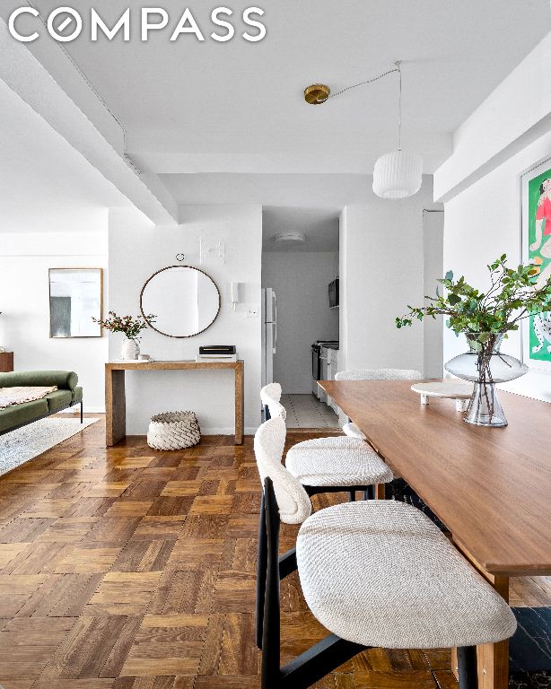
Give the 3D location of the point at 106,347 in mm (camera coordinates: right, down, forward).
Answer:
(-2306, 43, 6125)

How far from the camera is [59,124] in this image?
2.41 metres

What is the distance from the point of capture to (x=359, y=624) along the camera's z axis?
851mm

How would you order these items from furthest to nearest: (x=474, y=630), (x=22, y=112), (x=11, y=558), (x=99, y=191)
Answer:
1. (x=99, y=191)
2. (x=22, y=112)
3. (x=11, y=558)
4. (x=474, y=630)

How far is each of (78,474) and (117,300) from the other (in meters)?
1.92

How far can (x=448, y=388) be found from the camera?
6.64ft

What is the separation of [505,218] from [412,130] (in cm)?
86

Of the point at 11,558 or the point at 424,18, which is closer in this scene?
the point at 424,18

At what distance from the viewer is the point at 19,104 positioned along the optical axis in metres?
2.65

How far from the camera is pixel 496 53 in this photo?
2064 mm

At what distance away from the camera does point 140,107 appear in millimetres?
2578

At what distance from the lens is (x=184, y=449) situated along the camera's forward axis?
13.7 ft

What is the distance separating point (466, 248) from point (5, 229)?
559 centimetres

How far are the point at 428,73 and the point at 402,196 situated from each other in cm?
58

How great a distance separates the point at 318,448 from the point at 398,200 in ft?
11.2

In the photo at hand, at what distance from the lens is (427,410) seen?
1.86 m

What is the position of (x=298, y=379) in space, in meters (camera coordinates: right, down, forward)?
(0.39, 0.60, 7.65)

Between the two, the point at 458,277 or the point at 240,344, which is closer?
the point at 458,277

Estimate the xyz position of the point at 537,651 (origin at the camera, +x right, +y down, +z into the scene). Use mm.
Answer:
(652, 766, 1120)

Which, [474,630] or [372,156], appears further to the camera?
[372,156]

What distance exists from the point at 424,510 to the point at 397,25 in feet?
7.24

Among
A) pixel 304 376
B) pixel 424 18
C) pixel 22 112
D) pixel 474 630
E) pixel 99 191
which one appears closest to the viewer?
pixel 474 630

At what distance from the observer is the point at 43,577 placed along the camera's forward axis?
2.03 m
